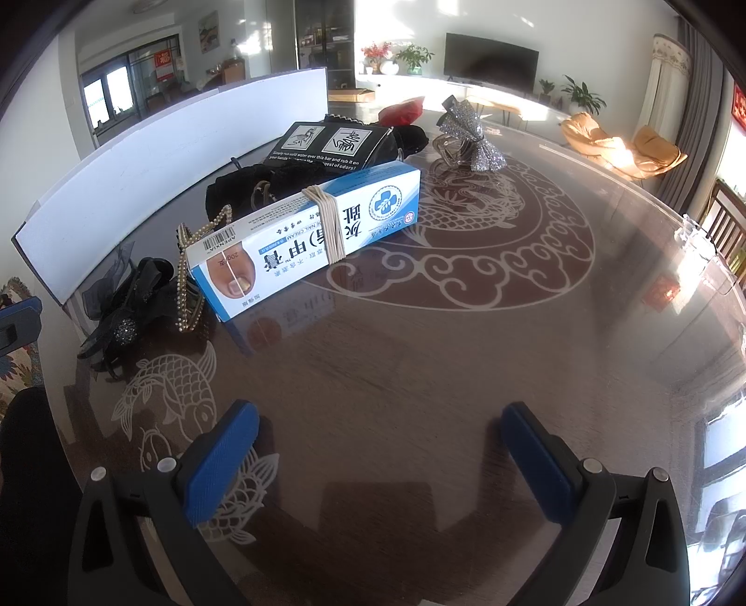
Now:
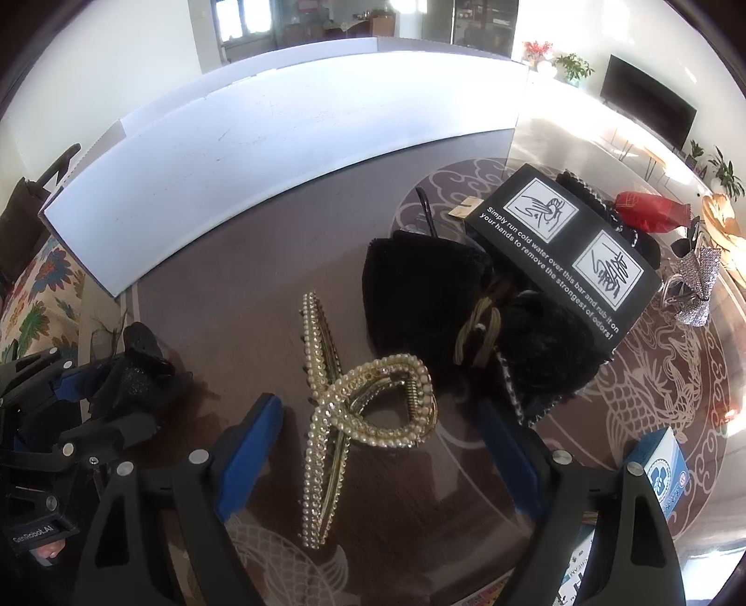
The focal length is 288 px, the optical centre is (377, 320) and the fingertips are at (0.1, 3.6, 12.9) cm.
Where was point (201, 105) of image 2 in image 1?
[98, 162]
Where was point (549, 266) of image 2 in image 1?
[308, 158]
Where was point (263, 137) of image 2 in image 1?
[146, 169]
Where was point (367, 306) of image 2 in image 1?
[208, 212]
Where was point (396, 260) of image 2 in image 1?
[218, 189]
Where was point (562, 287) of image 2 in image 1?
[316, 162]
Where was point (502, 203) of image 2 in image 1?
[281, 146]
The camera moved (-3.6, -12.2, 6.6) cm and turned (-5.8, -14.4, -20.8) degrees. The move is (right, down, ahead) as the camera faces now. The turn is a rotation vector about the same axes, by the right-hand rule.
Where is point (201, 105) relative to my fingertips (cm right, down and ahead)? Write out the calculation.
In image 1: (98, 162)
Lens distortion: too large to triangulate
Estimated depth ≈ 11.0 cm
Right of the camera ≈ -10.5 cm
Down from the camera ≈ -12.8 cm
From the fingertips = (right, down, depth) − fingertips = (-10.5, -12.8, 11.0) − (0.1, 3.6, 12.9) = (-10.6, -16.4, -1.9) cm
Is that point where the fingertips would close? no
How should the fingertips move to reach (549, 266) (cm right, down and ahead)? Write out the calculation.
In image 1: (308, 158)
Lens distortion: too large to triangulate
Estimated depth ≈ 11.6 cm
Right of the camera ≈ 8.1 cm
Down from the camera ≈ -2.5 cm
From the fingertips = (right, down, depth) − fingertips = (8.1, -2.5, 11.6) − (0.1, 3.6, 12.9) = (8.0, -6.1, -1.3) cm
Is that point where the fingertips would close? no
